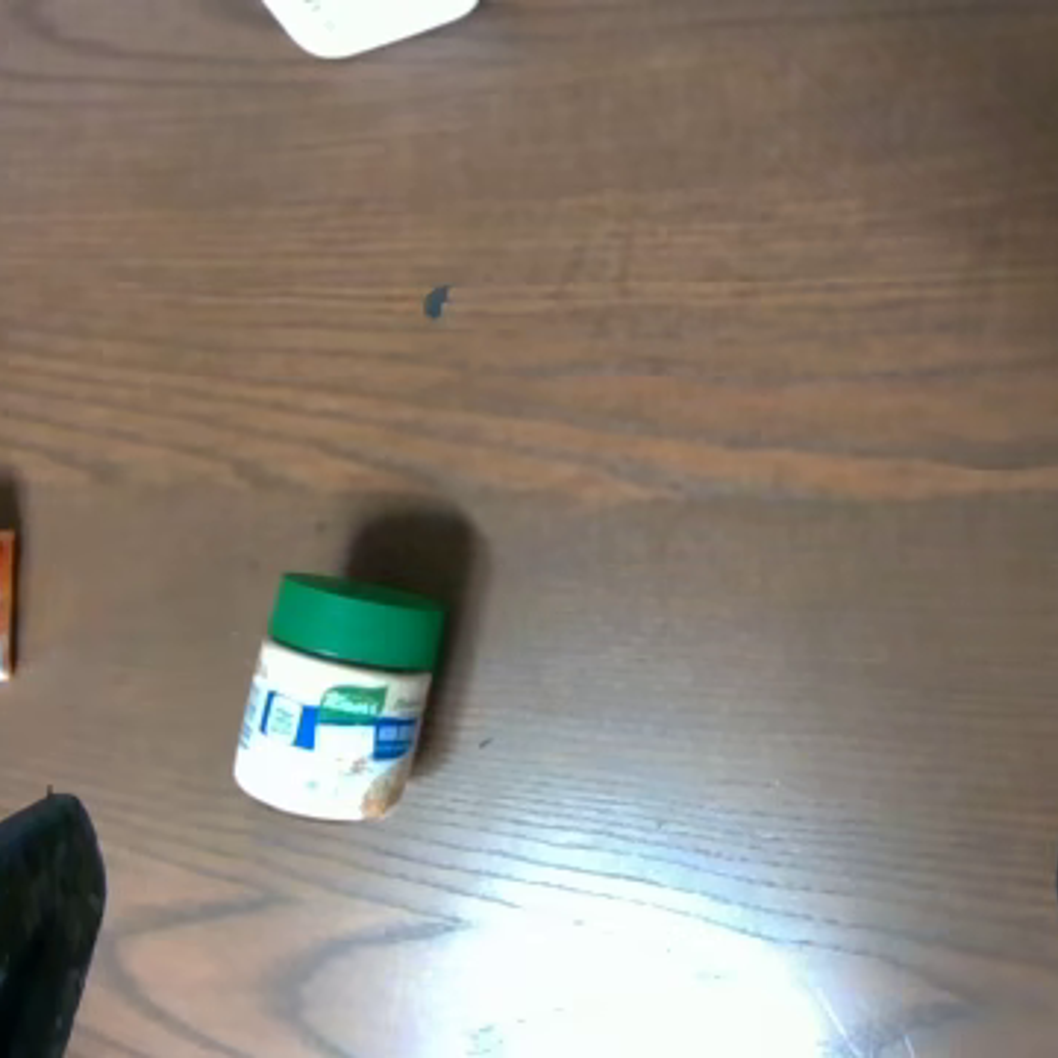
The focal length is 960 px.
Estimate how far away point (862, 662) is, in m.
0.358
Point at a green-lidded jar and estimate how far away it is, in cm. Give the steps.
Pixel: (354, 633)
Edge pixels: (253, 678), (418, 719)
Apparent size = √((418 − 253)² + (719 − 678)²) = 170 px
True size ≈ 6.3 cm
Distance = focal length × true size / apparent size = 960 × 6.3 / 170 = 35.6 cm
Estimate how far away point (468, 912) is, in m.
0.394
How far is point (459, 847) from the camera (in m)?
0.397
